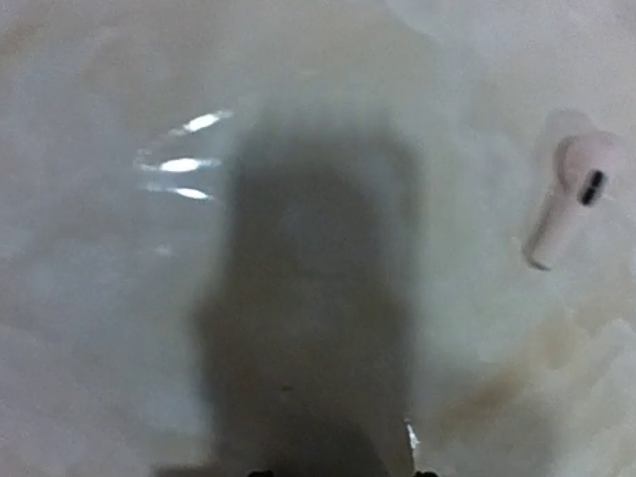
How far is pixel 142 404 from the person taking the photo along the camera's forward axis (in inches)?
3.53

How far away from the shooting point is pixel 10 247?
0.084 meters

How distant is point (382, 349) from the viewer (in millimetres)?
93

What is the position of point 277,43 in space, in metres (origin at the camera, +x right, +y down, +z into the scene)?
(-0.008, -0.038, 0.086)

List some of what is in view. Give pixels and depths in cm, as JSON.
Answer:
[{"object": "white stemmed earbud", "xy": [566, 197], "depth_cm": 9.5}]

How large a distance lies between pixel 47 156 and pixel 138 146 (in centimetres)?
2.0

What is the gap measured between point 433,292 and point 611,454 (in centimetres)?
7.6

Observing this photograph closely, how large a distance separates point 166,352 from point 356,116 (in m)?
0.060

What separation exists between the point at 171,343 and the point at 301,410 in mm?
30

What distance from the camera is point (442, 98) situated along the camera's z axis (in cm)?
9.0

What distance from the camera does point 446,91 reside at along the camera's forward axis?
0.090 meters

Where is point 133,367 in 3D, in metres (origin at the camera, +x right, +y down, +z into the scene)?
(-0.038, 0.026, 0.089)

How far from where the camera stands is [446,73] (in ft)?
0.295

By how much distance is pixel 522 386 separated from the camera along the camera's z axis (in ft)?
0.321

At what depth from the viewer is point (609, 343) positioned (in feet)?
0.326
